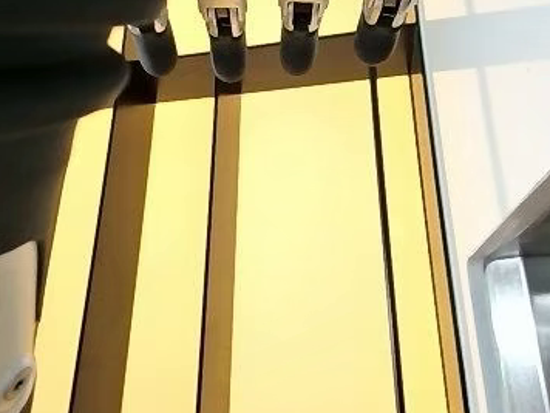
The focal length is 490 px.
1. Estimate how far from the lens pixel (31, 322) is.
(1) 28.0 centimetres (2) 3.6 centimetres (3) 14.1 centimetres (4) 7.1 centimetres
4
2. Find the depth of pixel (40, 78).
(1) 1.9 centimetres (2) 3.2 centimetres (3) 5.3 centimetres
3
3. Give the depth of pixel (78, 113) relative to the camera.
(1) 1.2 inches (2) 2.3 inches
2
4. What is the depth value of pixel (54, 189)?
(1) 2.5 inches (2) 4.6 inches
1
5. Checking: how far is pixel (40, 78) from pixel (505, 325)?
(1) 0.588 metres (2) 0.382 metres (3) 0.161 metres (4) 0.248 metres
2
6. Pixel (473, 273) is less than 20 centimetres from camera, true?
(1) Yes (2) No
2
